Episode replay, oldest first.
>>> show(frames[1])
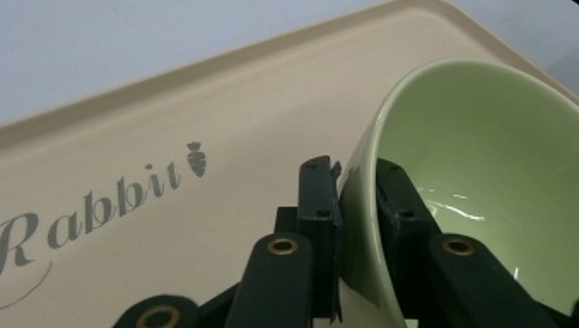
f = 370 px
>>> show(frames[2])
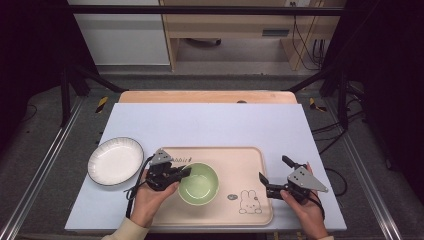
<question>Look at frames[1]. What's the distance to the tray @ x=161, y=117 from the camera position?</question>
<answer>19.0 centimeters</answer>
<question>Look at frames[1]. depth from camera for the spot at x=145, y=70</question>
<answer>20.8 centimeters</answer>
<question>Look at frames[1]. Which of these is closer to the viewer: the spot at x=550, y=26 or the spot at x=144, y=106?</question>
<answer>the spot at x=144, y=106</answer>
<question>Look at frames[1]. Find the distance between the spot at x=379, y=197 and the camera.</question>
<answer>8.3 centimeters</answer>
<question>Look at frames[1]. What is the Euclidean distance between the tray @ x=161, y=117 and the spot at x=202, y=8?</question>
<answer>10.1 centimeters</answer>
